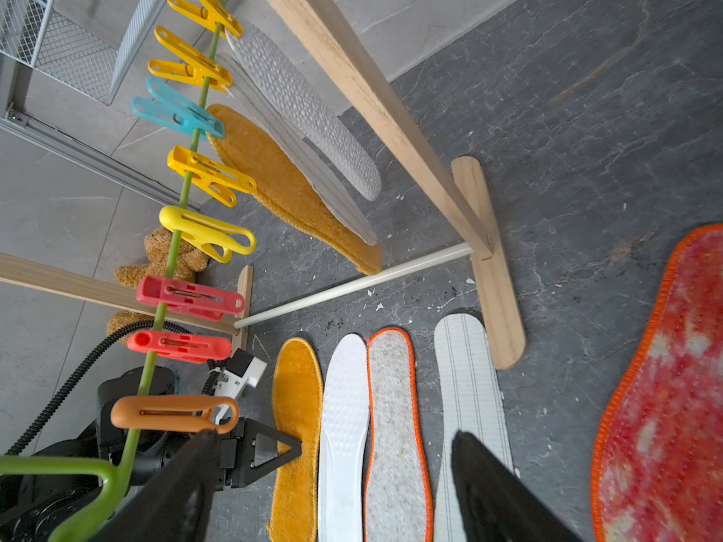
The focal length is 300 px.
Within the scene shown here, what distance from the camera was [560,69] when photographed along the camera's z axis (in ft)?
1.132

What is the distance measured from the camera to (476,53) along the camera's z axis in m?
0.418

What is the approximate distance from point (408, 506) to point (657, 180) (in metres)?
0.340

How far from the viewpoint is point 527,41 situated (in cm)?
37.9

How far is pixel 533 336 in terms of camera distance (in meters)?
0.283

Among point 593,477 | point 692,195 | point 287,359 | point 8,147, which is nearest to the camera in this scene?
point 593,477

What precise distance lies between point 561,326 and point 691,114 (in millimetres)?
189

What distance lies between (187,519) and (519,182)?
36.3 cm

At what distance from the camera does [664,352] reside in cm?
23.1

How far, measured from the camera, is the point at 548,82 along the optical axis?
0.347 meters

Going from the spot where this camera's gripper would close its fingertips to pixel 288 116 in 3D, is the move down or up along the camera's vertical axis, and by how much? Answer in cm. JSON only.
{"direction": "up", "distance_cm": 18.3}

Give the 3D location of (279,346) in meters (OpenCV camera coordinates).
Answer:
(-0.132, 0.111, 0.471)

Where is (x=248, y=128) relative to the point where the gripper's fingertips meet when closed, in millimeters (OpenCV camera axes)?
(-84, -157, 142)

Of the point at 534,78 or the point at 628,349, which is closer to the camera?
the point at 628,349

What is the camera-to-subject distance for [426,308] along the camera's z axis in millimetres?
351

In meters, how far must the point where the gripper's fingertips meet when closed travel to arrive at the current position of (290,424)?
0.352

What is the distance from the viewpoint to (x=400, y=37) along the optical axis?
18.40 inches

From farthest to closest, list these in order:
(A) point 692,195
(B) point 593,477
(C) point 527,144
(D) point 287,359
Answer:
(D) point 287,359 → (C) point 527,144 → (A) point 692,195 → (B) point 593,477

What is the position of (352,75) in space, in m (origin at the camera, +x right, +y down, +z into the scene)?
(-0.005, -0.086, 0.144)

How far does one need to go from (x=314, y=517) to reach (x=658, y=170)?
0.458 m

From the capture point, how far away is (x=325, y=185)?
297 mm

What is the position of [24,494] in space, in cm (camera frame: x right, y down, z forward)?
(-31.4, 19.4, 25.7)

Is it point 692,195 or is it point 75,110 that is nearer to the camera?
point 692,195

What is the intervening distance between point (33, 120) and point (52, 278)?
1.711ft

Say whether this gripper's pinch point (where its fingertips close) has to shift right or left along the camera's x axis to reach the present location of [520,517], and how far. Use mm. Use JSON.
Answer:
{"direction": "right", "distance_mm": 39}

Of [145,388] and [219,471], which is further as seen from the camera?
[219,471]

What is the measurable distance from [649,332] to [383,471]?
25.1 centimetres
